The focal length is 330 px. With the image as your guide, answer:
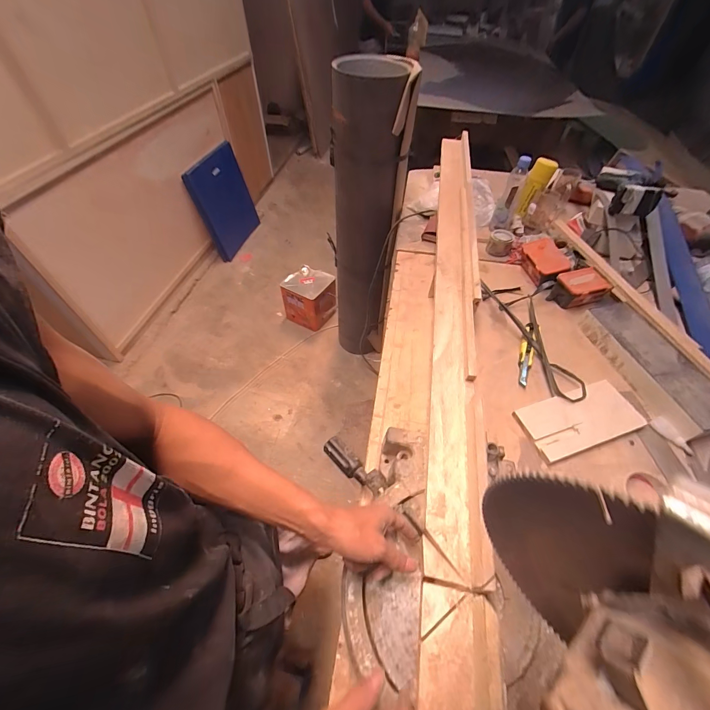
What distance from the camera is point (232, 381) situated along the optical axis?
1.65 m

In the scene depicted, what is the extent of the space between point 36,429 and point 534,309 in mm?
974

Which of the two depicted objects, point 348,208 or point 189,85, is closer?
point 348,208

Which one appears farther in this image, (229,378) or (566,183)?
(229,378)

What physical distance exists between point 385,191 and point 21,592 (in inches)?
49.55

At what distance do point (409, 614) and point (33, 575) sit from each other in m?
0.43

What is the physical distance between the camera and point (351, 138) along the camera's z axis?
1.00 meters

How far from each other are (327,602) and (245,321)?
1.38 metres

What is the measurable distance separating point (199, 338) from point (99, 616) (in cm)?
174.1

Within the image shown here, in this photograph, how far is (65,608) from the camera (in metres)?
0.18

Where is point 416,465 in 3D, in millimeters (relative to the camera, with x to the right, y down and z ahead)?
(104, 188, 564)

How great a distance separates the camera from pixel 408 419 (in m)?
0.70

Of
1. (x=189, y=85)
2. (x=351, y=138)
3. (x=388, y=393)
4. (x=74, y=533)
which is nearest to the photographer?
(x=74, y=533)

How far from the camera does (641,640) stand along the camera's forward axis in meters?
0.15

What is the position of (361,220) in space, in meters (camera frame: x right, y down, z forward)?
(0.024, -0.525, 1.295)

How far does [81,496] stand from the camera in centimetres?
19.6

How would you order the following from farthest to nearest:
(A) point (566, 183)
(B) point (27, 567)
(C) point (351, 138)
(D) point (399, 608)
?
(A) point (566, 183) > (C) point (351, 138) > (D) point (399, 608) > (B) point (27, 567)

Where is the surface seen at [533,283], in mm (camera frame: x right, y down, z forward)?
(510, -204, 946)

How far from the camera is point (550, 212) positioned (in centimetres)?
105.9

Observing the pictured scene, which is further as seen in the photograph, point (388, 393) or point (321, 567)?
point (321, 567)

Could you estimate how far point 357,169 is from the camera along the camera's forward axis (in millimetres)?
1110

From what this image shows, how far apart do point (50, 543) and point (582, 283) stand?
1.06 m

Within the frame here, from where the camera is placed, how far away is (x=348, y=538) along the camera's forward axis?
393 millimetres
